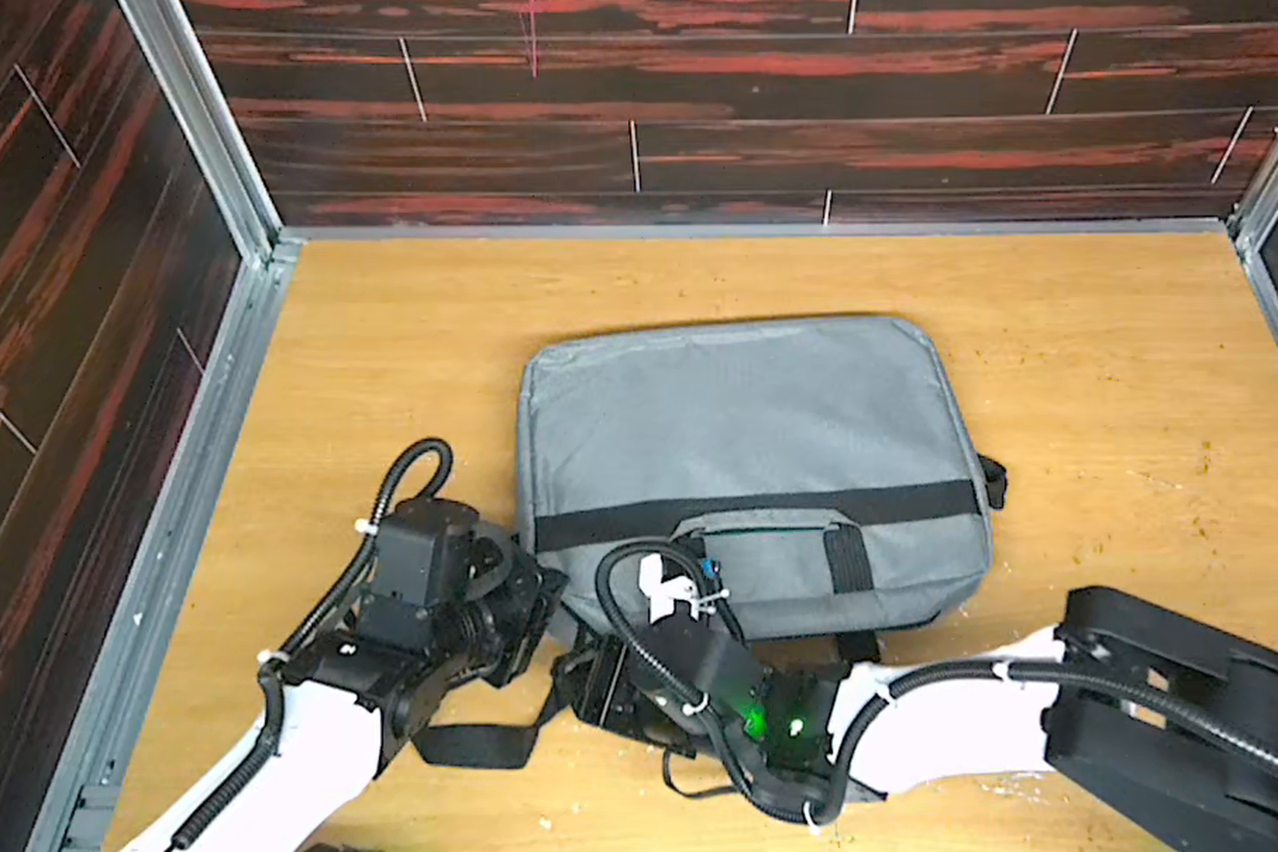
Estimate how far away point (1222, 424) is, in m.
1.06
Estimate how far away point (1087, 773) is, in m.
0.46
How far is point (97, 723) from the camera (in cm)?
91.6
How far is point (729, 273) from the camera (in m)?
1.19
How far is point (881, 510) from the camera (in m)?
0.92
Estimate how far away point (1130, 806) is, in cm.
47.1
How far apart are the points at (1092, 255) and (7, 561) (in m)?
1.11
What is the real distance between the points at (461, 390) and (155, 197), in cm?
36.8
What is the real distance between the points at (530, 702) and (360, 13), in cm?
67.0
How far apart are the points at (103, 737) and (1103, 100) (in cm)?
113.4
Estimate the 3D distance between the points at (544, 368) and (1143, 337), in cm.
65.0
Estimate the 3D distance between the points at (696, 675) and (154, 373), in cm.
71.6
